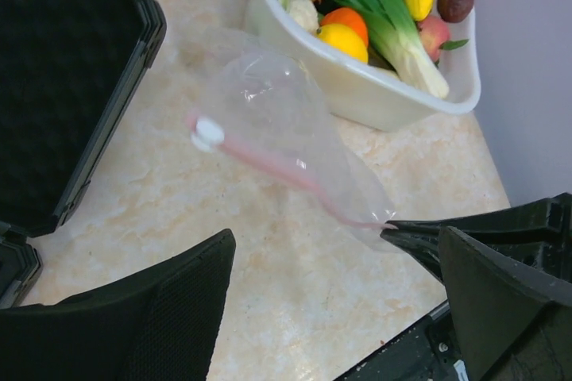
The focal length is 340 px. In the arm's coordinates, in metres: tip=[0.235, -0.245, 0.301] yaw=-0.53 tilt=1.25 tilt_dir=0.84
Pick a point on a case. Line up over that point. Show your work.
Case: pixel (79, 45)
Going straight down, the gripper lands at: (204, 278)
Offset right in the image ≈ -0.135 m
Offset up in the image ≈ 0.151 m
Image right, in the arm's axes = (cos(yaw), sin(yaw)) = (cos(-0.53), sin(-0.53)) = (0.863, -0.506)
Image up, in the arm's axes = (-sin(yaw), cos(yaw)) = (0.506, 0.863)
Move = offset right * image right + offset up * image up = -0.135 * (0.863, -0.506) + 0.151 * (0.506, 0.863) = (-0.040, 0.199) m
New position = tip + move = (0.235, -0.245) + (-0.040, 0.199) = (0.195, -0.046) m
Distance to move = sqrt((-0.040)^2 + 0.199^2) = 0.203 m
Lined up before moving (within 0.02 m)? 0.203 >= 0.02, so no
